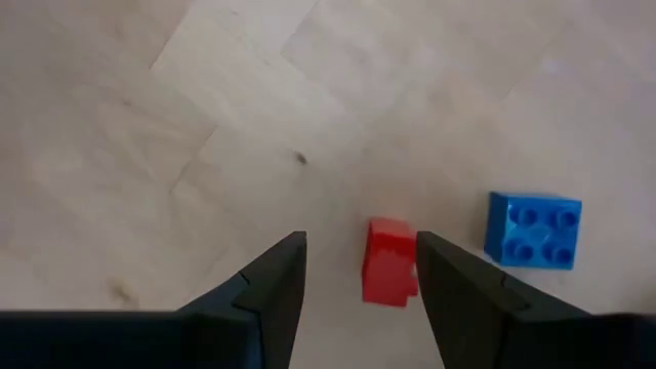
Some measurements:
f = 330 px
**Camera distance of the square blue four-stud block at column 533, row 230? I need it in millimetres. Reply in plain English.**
The square blue four-stud block at column 533, row 230 appears at a camera distance of 141 millimetres.

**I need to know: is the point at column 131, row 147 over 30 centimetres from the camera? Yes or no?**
no

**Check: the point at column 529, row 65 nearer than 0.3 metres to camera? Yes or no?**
yes

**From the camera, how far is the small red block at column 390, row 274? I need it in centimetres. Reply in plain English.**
The depth of the small red block at column 390, row 274 is 14.8 centimetres.

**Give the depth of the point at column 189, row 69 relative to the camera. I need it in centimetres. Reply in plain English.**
The point at column 189, row 69 sits 16.9 centimetres from the camera.

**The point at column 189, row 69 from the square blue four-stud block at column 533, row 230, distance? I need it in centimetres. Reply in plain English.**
The real-world distance between the point at column 189, row 69 and the square blue four-stud block at column 533, row 230 is approximately 17.9 centimetres.

